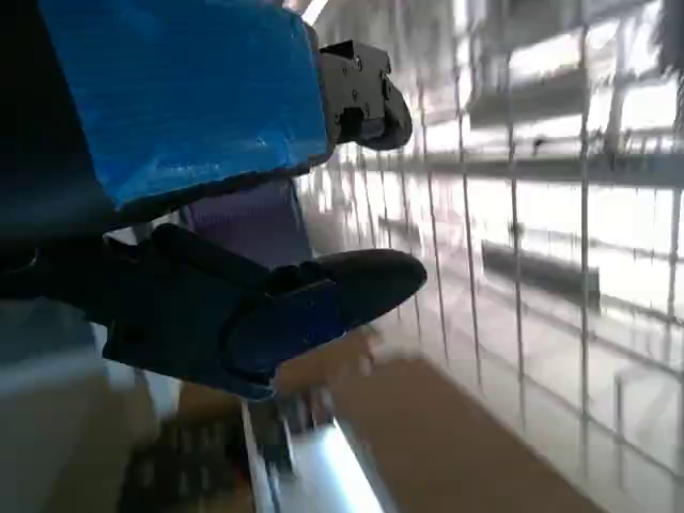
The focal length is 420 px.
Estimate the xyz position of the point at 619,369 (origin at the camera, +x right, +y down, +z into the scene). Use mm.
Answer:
(1646, 651, 2451)

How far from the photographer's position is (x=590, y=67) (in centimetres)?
215.8

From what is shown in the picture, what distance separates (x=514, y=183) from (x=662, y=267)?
3.223 ft

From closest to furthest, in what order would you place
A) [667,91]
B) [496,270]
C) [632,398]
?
[667,91], [632,398], [496,270]

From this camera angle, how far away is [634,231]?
2.205 m

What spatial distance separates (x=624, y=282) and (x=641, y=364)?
18.72 inches

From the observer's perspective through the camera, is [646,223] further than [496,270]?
No

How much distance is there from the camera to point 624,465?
8.149 feet

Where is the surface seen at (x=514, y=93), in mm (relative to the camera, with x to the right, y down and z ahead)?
(1087, -1036, 2602)

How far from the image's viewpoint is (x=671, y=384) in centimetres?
222.4

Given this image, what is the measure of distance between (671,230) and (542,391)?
4.673 ft

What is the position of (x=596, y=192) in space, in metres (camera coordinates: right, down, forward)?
(1.436, -0.371, 2.329)

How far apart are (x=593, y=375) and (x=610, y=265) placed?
72.3 cm

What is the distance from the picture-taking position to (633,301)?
7.576 ft

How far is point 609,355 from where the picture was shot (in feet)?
8.169

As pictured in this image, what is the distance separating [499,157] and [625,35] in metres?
0.971

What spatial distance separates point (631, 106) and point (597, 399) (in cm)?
172.4

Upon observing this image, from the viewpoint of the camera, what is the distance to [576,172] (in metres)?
2.392

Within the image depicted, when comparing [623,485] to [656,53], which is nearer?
[656,53]

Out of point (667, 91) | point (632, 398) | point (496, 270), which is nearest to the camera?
point (667, 91)

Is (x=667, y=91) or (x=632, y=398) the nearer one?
(x=667, y=91)

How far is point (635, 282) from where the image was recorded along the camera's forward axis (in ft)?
7.476

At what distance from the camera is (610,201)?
226.8cm
